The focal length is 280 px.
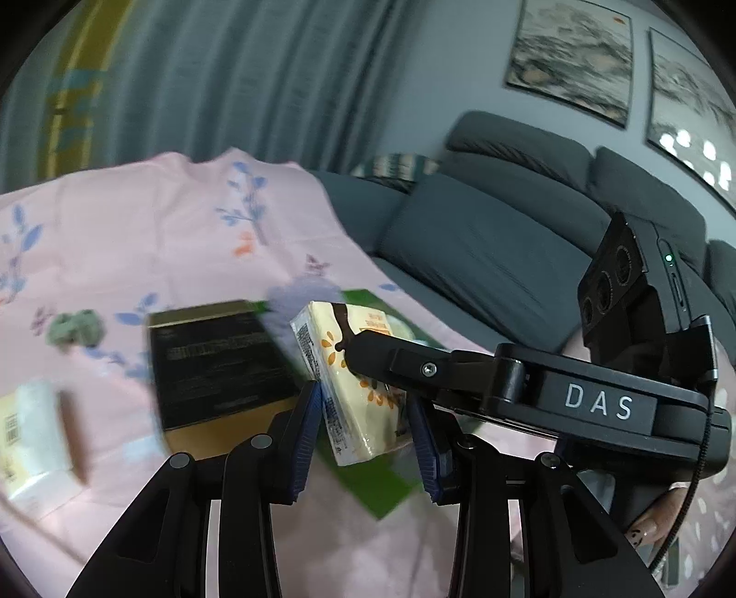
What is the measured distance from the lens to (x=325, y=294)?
340 mm

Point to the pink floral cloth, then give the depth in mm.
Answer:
[161, 221], 445 mm

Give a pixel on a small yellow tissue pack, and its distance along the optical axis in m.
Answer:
(354,382), 0.113 m

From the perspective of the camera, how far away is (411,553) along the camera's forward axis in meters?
0.178

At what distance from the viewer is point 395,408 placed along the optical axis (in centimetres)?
11.5

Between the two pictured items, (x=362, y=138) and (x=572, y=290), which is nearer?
(x=572, y=290)

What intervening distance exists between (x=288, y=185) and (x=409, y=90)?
1.063 m

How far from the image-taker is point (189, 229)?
48.5 cm

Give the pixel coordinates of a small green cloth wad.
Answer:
[74, 327]

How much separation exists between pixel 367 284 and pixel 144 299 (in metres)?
0.452

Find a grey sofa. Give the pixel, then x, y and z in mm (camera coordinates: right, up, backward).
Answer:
(483, 239), at (331, 208, -722)

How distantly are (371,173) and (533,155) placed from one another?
24.17 inches

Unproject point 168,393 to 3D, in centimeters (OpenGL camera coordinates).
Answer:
(-14.2, -5.7, -16.4)

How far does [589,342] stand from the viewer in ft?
0.410

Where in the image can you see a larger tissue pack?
(32, 433)

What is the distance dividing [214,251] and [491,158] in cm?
91.4

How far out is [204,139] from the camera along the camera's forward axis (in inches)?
29.46

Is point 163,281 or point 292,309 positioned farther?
point 163,281

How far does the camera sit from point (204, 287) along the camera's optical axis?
43.3 cm

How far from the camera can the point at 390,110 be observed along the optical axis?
1.211 meters

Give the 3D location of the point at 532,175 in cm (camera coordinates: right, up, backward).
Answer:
(56.2, 46.6, -74.3)

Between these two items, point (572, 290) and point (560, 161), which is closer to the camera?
point (572, 290)

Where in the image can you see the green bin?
(373, 483)
